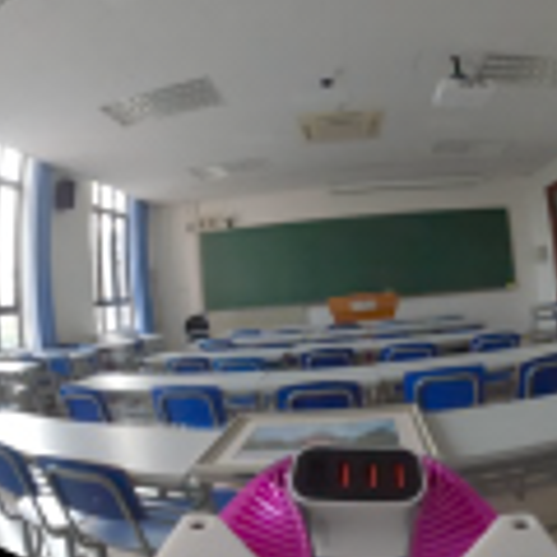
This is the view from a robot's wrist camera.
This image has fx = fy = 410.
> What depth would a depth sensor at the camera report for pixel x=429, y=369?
Roughly 5.6 ft
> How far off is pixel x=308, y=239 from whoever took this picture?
Roughly 22.6 ft
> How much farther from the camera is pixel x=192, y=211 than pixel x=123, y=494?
Roughly 21.0 ft
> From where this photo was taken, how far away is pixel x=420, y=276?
Roughly 21.5 ft
